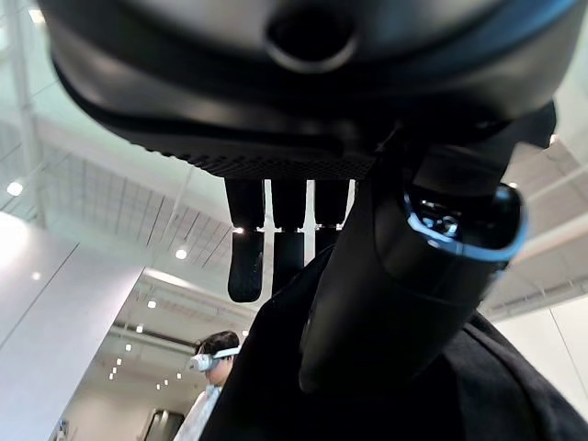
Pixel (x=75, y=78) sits 5.1 cm from the camera.
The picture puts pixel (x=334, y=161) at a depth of 7.3 cm.
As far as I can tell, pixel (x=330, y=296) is 7.1 cm from the camera.
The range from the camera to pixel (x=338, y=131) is 5.8 cm.
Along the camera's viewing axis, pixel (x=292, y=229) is 14.9 cm out.
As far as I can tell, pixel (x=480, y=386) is 6.7 cm from the camera.
